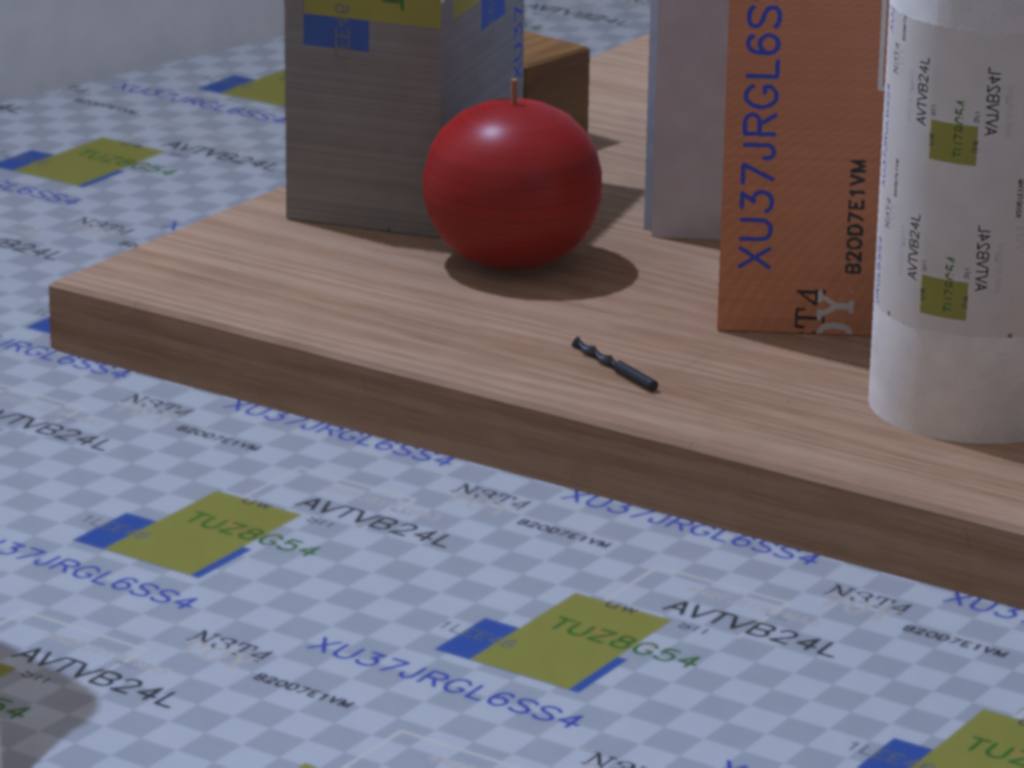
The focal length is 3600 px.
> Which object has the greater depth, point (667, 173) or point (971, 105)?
Point (667, 173).
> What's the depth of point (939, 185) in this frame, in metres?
1.25 metres.
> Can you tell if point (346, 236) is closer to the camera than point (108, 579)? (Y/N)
Y.
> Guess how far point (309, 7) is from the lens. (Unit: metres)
1.46 metres.
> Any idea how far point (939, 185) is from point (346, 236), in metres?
0.32 metres.
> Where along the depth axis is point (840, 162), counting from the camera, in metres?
1.35 metres.
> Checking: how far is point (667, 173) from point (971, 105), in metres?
0.26 metres.
